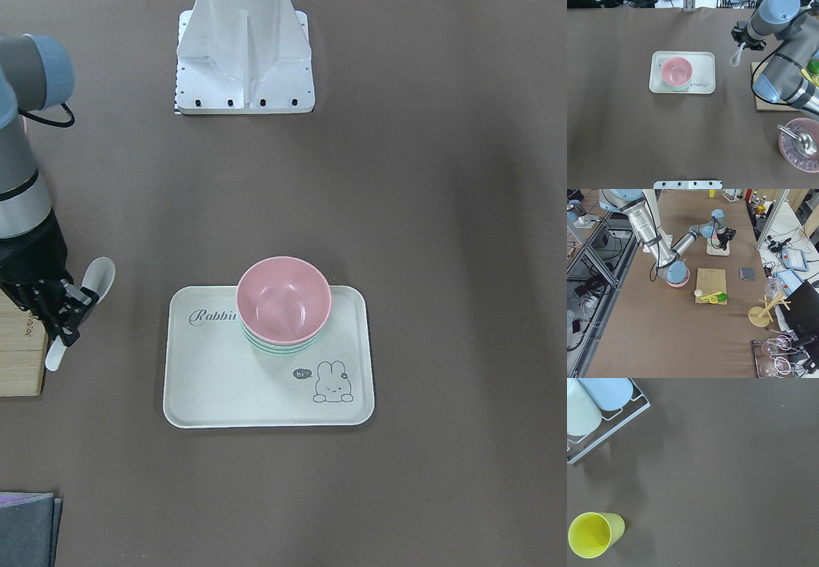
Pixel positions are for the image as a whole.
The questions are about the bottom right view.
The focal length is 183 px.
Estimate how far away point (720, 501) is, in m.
0.387
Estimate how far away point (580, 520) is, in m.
0.324
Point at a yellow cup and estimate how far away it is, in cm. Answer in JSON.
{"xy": [592, 533], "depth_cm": 35.9}
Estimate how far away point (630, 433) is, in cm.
41.5
